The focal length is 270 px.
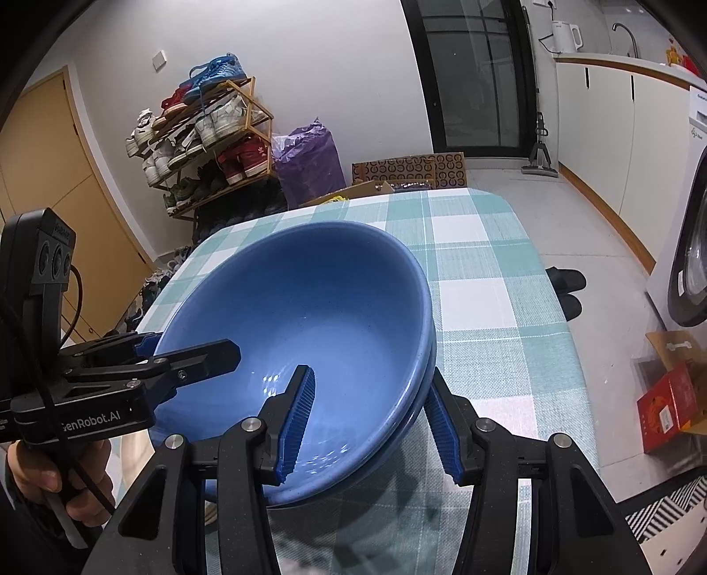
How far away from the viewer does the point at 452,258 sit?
1.070 ft

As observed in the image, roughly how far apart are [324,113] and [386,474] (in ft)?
4.015

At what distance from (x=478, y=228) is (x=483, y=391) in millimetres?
251

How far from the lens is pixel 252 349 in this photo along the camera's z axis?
0.617ft

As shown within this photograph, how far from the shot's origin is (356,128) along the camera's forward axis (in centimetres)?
97.5

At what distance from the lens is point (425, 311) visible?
10.3cm

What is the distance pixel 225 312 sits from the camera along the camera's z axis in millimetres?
181

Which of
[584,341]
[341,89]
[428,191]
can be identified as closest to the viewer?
[428,191]

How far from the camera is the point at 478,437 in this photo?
71 millimetres

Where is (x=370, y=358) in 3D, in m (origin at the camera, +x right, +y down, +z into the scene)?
(0.003, 0.031, 0.160)

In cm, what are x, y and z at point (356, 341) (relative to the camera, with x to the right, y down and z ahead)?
(-0.6, 2.2, 17.2)

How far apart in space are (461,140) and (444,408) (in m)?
1.903

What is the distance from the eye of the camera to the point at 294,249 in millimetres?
182

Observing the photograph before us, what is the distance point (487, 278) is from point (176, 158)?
3.983 ft

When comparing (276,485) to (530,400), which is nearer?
(276,485)

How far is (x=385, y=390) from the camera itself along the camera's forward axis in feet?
0.468

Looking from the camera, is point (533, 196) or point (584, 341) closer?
point (584, 341)

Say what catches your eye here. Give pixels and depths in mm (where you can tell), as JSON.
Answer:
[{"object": "tablecloth", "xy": [486, 310], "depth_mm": 259}, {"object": "red box", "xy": [667, 407]}, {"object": "shoe rack", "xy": [234, 137], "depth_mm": 840}, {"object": "blue bowl", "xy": [309, 301], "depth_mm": 193}]
